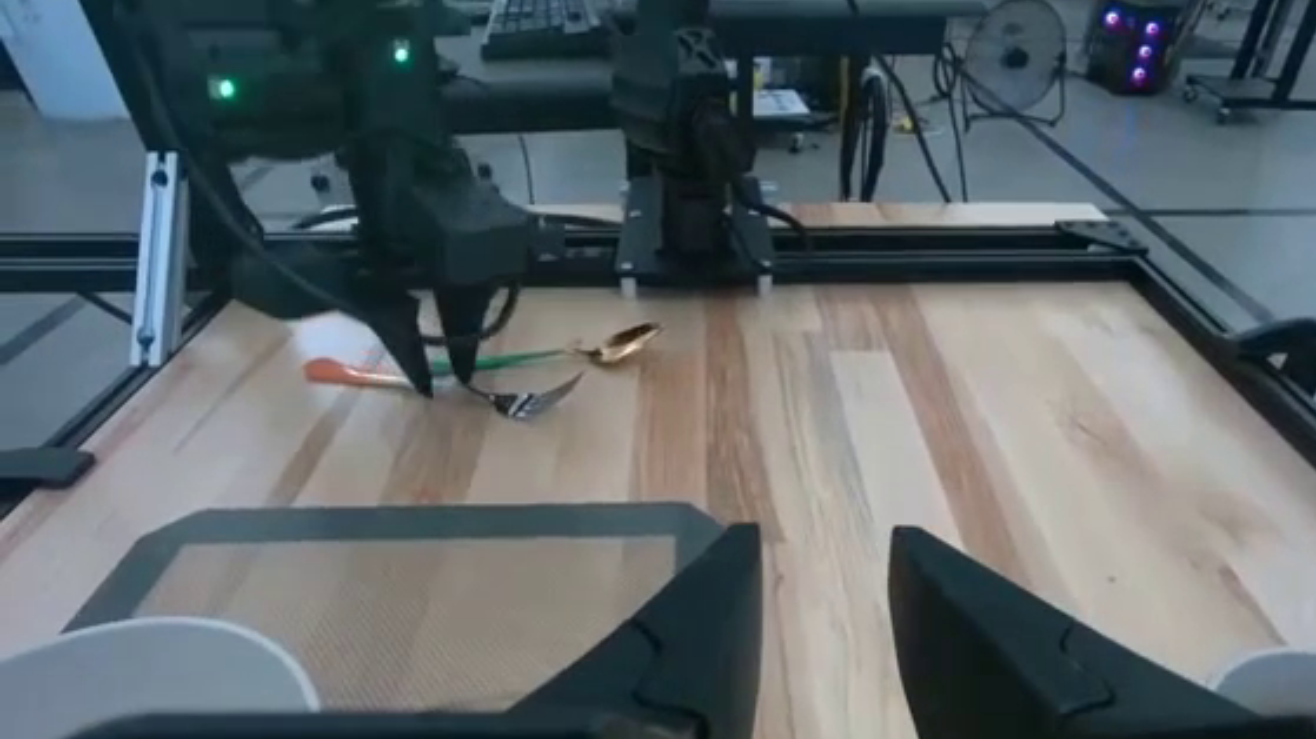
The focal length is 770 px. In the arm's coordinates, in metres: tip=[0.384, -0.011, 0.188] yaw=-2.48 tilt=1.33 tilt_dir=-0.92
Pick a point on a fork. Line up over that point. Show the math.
Fork: pixel (533, 401)
Where the gripper would land: below the image
Error right in the image ~ -0.147 m
Error up in the image ~ 0.327 m
Image right, in the arm's axes = (cos(yaw), sin(yaw)) = (cos(-2.48), sin(-2.48)) = (-0.789, -0.614)
Image up, in the arm's axes = (-sin(yaw), cos(yaw)) = (0.614, -0.789)
Move = error right * image right + error up * image up = -0.147 * (-0.789, -0.614) + 0.327 * (0.614, -0.789) = (0.317, -0.168) m
Goal = tip + move = (0.384, -0.011) + (0.317, -0.168) = (0.701, -0.179) m
Distance to move = sqrt(0.317**2 + (-0.168)**2) = 0.359 m
Lined up already (within 0.02 m)? 0.359 >= 0.02, so no
